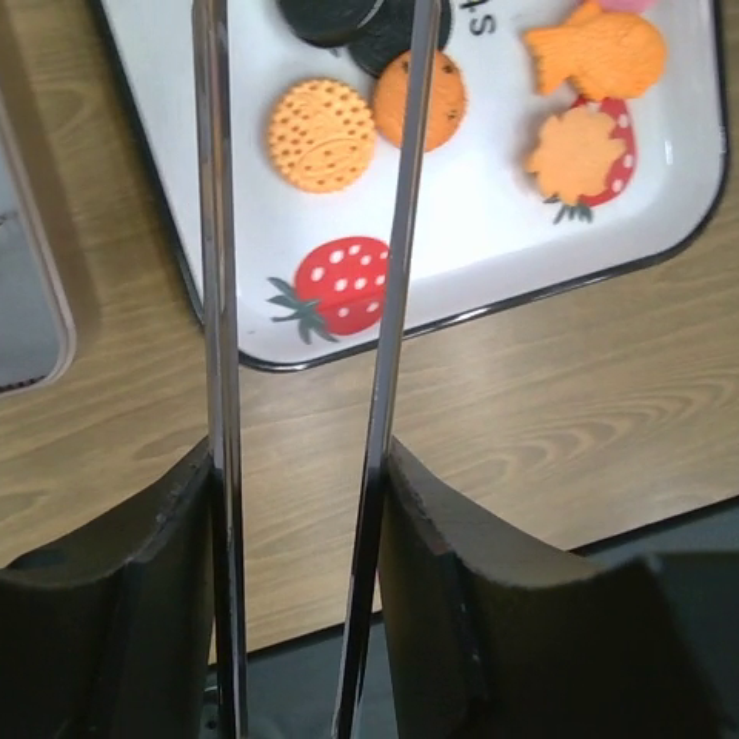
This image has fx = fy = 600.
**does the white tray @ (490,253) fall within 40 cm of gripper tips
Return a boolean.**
true

